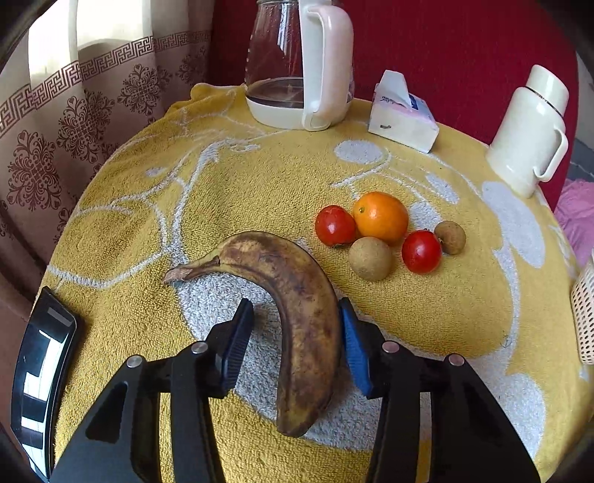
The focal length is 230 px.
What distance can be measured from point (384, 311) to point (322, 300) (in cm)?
5.0

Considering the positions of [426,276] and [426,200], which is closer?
[426,276]

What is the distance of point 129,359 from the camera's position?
63 millimetres

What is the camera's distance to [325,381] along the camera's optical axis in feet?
0.280

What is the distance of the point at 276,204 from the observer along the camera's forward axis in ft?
0.558

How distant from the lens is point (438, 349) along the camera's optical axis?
11.1 cm

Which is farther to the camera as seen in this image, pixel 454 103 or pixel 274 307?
pixel 454 103

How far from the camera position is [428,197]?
18.4cm

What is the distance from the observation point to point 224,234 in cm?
15.3

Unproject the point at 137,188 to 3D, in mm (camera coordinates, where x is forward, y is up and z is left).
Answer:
(178, 55, 152)

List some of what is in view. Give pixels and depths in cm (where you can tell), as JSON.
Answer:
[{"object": "tissue pack", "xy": [403, 115], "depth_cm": 22.9}, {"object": "patterned curtain", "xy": [56, 130]}, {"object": "yellow towel", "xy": [149, 208], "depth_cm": 16.6}, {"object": "cream thermos", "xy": [527, 130]}, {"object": "glass kettle", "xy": [297, 63]}, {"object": "phone", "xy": [41, 375]}]

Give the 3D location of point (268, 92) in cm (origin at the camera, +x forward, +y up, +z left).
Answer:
(23.4, 18.7, 3.3)

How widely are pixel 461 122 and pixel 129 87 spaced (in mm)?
1045

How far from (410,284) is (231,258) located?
4.58 inches

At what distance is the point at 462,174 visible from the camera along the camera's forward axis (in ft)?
0.762

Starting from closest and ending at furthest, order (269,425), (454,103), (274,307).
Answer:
(269,425)
(274,307)
(454,103)

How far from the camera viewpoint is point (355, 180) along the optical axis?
190 mm

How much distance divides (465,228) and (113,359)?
0.295 metres
